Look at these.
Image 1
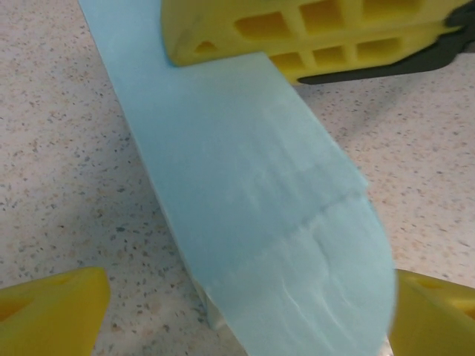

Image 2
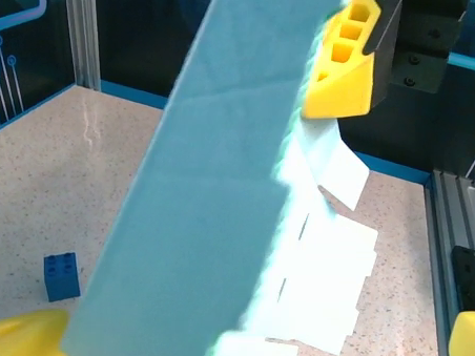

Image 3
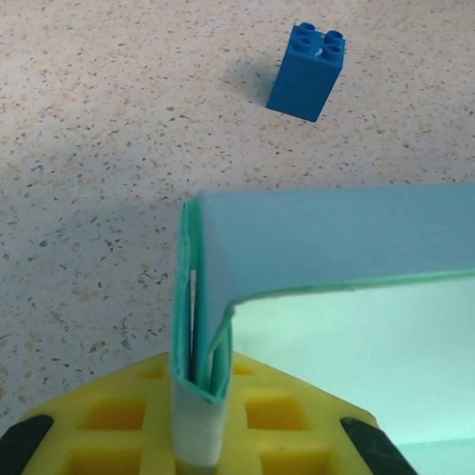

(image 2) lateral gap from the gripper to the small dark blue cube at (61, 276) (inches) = left: 8.1
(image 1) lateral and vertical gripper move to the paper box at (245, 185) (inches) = right: 0.0, up: 1.7
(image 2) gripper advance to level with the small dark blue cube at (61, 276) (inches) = 10.2
